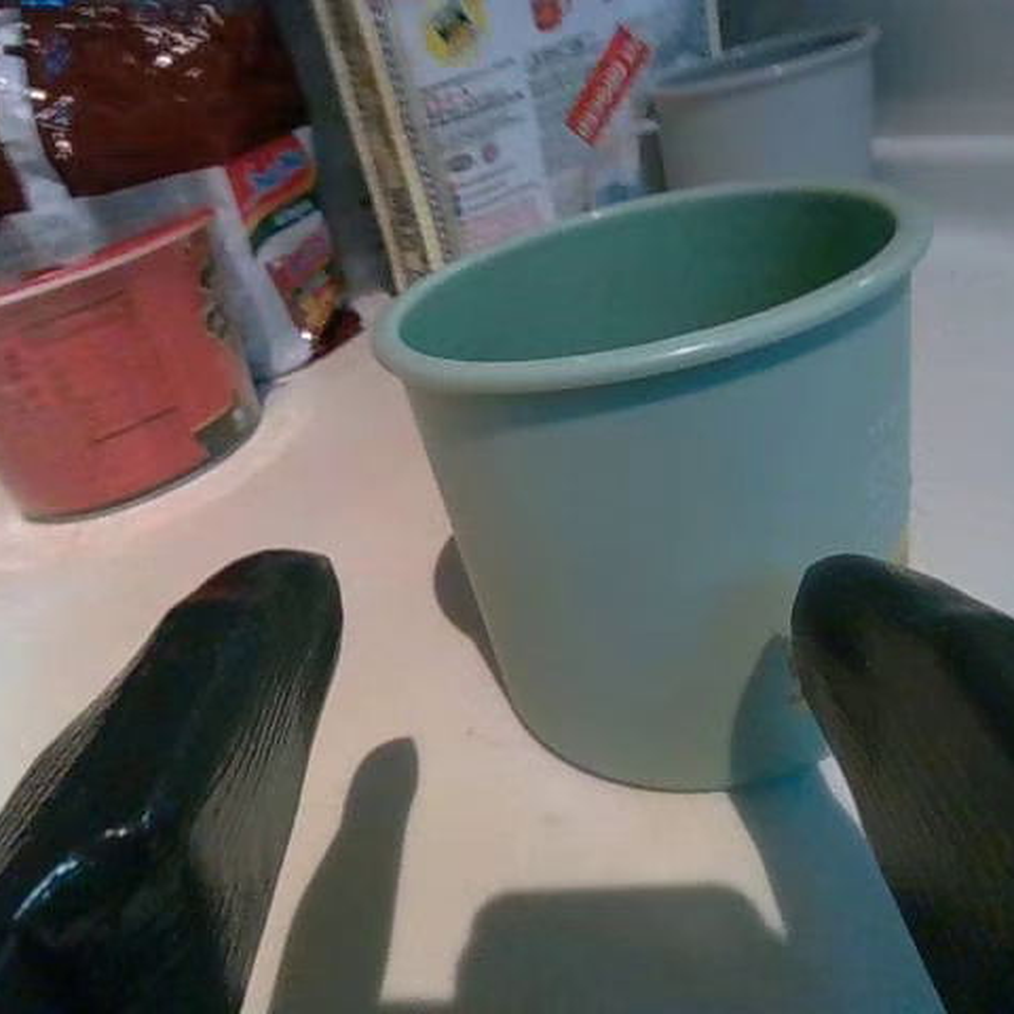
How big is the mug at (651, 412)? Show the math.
Physical size ≈ 11.0 cm
Opposite edges: (651, 199), (651, 786)
Apparent size = 786 − 199 = 587 px
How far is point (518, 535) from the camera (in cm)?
12.6
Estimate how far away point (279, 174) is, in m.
0.383
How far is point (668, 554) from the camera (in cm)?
12.1
